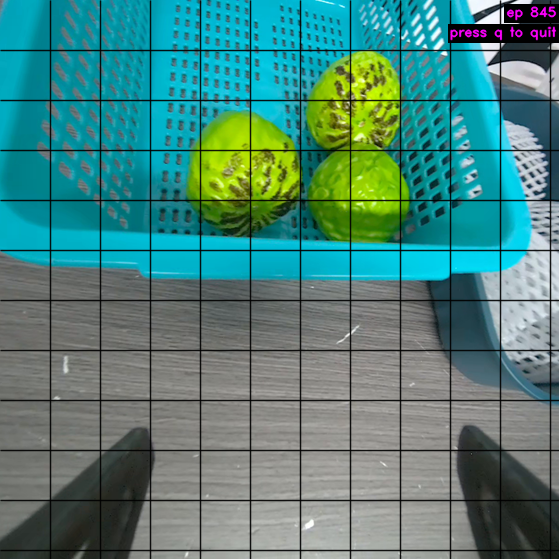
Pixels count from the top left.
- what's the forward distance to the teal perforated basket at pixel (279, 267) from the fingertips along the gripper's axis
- 5.5 centimetres
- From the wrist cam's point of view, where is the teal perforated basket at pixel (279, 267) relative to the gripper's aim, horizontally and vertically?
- Left 0.8 centimetres, up 3.0 centimetres
